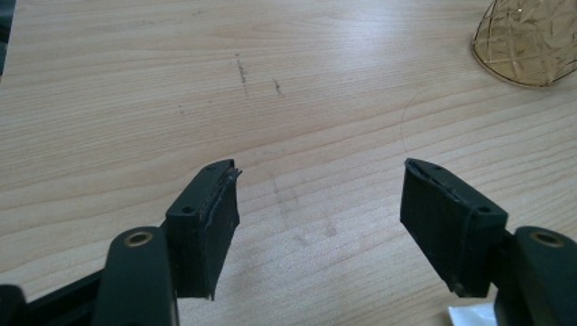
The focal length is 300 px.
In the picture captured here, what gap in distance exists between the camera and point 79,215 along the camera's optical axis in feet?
0.49

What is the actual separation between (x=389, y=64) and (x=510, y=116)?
3.43 inches

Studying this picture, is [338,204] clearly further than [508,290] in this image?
Yes

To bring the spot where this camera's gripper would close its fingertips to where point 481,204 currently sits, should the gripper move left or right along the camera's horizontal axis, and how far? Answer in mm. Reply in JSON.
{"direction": "right", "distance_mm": 37}

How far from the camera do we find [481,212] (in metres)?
0.07

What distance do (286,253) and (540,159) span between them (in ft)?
0.54

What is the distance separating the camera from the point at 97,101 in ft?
0.61

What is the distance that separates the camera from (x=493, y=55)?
0.695 ft

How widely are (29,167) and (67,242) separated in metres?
0.05

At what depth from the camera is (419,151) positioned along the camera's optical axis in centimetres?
17.8

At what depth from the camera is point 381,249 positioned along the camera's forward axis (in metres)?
0.15

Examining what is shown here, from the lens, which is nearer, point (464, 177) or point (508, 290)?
point (508, 290)

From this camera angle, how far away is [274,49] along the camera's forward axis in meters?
0.22

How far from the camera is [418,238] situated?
9.4cm

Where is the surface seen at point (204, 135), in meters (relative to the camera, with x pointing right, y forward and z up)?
(-0.050, 0.176, 0.017)

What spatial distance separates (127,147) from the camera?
0.556ft

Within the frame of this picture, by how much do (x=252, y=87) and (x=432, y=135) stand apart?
11.9 centimetres

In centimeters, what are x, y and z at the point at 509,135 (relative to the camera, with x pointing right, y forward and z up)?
(14.1, 18.8, 1.8)

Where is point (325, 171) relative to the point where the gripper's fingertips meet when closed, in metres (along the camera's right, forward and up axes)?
(0.011, 0.054, 0.003)

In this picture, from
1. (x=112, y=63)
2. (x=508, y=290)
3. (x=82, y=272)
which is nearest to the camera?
(x=508, y=290)

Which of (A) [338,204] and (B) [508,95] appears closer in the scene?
(A) [338,204]

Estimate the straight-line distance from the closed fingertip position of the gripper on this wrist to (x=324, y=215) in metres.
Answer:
0.05

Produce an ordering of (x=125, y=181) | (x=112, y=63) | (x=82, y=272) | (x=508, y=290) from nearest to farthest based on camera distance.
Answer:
(x=508, y=290)
(x=82, y=272)
(x=125, y=181)
(x=112, y=63)

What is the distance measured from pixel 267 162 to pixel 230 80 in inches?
2.68

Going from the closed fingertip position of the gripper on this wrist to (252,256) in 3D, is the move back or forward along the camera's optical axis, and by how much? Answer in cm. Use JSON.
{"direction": "forward", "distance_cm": 2.9}

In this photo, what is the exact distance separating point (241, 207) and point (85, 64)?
15.2 centimetres

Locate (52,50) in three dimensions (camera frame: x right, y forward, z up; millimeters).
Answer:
(-165, 204, 79)
